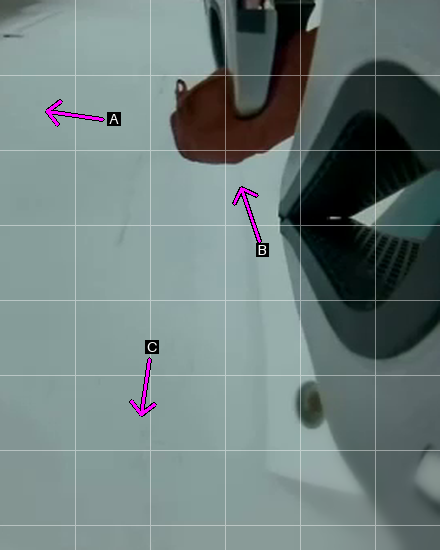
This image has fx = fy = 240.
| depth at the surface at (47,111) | 55.8 centimeters |
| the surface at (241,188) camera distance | 69.3 centimeters |
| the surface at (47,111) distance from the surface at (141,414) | 91.3 centimeters |
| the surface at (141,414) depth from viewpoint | 39.7 centimeters |
